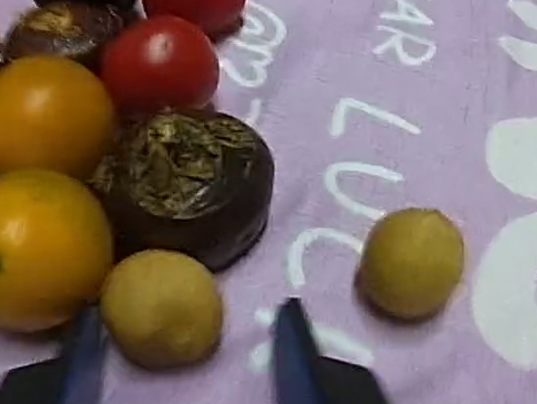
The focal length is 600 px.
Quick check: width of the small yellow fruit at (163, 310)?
2.5 cm
